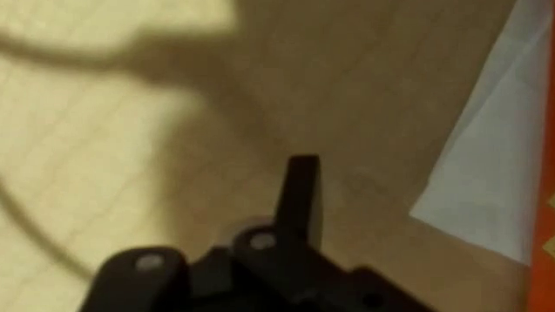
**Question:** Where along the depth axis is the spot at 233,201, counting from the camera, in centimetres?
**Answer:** 18.6 cm

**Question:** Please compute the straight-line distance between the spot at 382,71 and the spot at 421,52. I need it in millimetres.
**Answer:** 11 mm

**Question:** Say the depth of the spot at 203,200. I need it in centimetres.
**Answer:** 18.8 cm

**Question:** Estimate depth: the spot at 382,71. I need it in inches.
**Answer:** 6.1 in

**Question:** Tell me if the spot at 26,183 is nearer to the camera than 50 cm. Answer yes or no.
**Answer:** Yes

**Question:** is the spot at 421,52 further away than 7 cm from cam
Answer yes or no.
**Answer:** Yes

